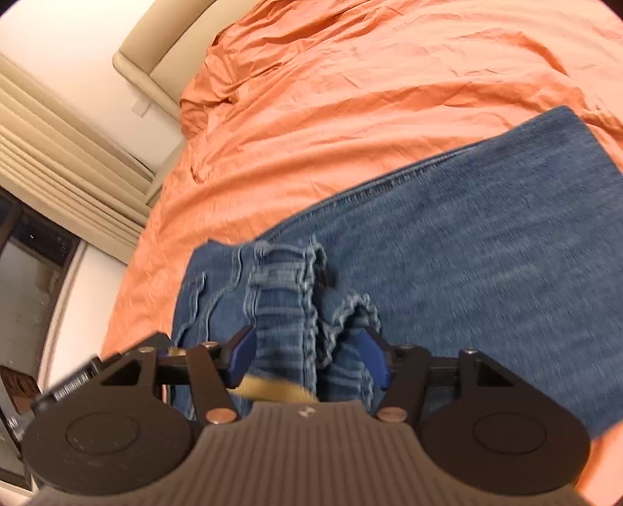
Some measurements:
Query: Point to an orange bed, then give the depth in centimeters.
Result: (351,97), 36cm
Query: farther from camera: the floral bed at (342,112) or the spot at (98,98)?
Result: I don't see the floral bed anywhere in the frame.
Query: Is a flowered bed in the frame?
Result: No.
